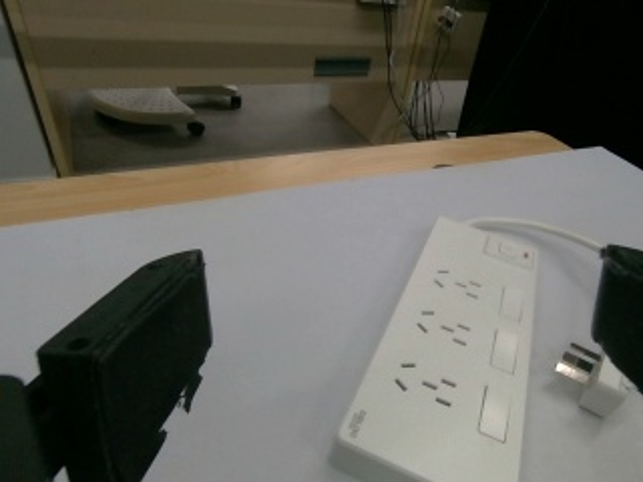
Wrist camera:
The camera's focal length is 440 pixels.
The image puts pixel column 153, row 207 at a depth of 36.4 cm.
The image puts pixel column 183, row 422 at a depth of 22.6 cm.
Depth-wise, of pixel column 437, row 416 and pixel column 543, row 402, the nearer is pixel column 437, row 416.
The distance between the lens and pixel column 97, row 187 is 41.2 cm.
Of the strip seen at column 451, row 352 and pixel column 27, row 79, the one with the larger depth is pixel column 27, row 79.
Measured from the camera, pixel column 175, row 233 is 34.2 cm away.
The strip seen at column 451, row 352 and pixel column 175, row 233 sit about 22.0 cm from each other.
